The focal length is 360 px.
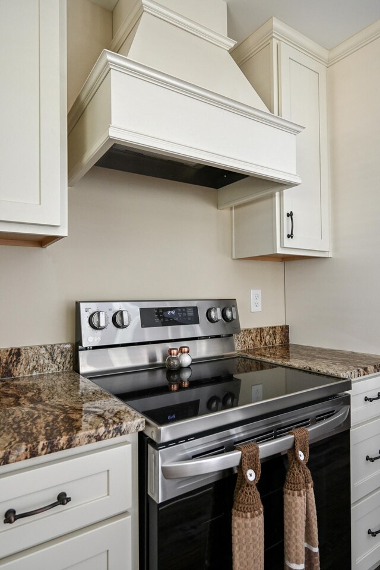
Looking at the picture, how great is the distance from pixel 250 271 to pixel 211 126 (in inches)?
36.4

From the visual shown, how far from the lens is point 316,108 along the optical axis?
72.3 inches

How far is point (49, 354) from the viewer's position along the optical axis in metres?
1.35

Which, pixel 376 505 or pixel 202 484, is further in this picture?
pixel 376 505

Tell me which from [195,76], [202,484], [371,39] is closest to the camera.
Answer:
[202,484]

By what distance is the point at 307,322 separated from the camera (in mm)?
2025

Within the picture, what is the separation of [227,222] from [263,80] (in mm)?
695

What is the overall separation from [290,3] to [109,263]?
53.3 inches

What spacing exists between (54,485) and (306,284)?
163 centimetres

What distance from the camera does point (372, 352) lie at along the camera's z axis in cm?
173

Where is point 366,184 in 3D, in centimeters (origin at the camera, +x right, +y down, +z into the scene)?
(85, -49, 175)

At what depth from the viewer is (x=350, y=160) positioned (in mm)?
1809

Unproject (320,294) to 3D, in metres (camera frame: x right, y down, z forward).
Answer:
(0.71, 0.05, 1.96)

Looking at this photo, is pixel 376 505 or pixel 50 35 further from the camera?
pixel 376 505

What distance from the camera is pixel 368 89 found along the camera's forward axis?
5.68ft

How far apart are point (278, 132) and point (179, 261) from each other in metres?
0.71

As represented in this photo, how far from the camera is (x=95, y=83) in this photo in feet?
3.75

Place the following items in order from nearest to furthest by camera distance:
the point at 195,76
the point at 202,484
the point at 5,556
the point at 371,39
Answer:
1. the point at 5,556
2. the point at 202,484
3. the point at 195,76
4. the point at 371,39

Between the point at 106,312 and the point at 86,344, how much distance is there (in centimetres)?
14

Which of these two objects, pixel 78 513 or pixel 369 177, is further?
pixel 369 177

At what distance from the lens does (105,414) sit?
0.91 meters

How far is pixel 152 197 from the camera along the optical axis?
65.4 inches

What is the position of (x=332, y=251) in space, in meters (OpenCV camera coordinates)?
(0.75, -0.18, 1.89)
